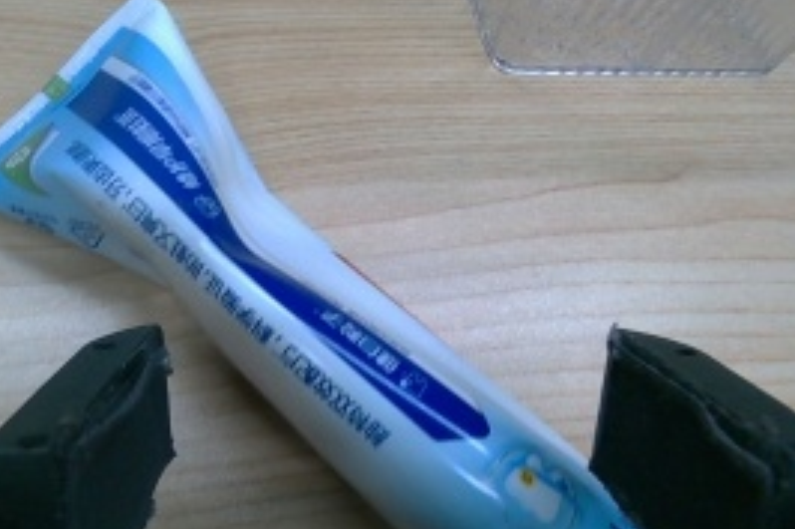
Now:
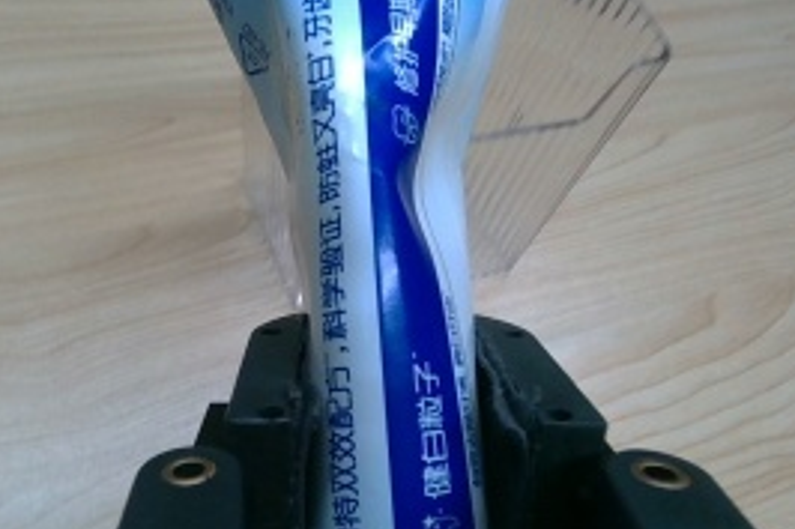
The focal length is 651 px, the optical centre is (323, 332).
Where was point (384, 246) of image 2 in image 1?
moved
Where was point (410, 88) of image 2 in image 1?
moved
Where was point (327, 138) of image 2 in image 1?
moved
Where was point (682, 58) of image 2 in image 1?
out of view
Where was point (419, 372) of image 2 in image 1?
moved
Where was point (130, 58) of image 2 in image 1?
out of view
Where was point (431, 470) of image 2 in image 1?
moved
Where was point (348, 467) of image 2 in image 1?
moved
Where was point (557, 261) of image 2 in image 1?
out of view
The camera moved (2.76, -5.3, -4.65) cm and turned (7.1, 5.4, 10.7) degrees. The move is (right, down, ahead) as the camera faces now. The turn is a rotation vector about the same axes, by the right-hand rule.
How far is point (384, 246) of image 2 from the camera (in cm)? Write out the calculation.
Same point in image 1: it moved, so can't triangulate
Depth by eye ~ 8.3 cm
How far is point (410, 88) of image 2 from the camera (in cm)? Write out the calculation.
Same point in image 1: it moved, so can't triangulate
Depth by eye ~ 8.5 cm
